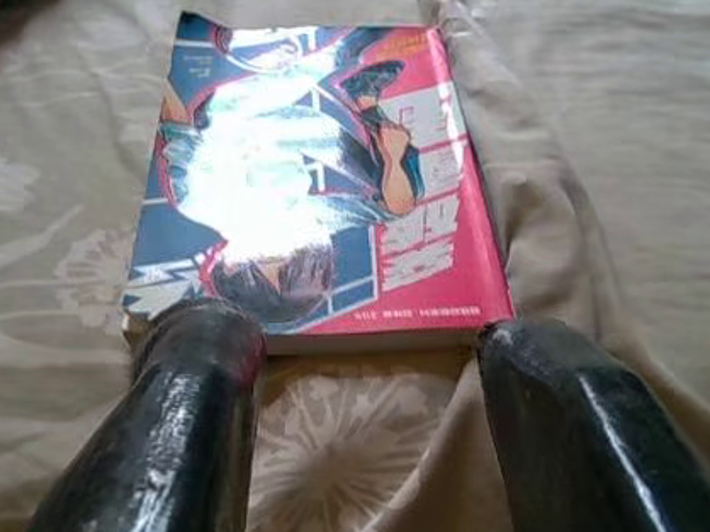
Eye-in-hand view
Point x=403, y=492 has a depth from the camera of 20.7 centimetres.
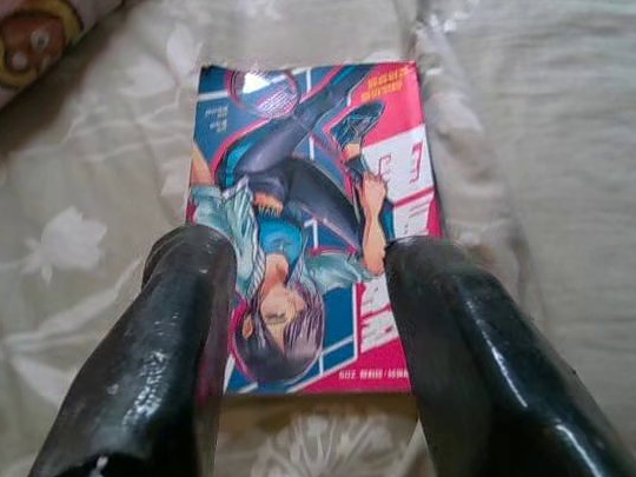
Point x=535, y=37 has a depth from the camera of 29.5 centimetres.
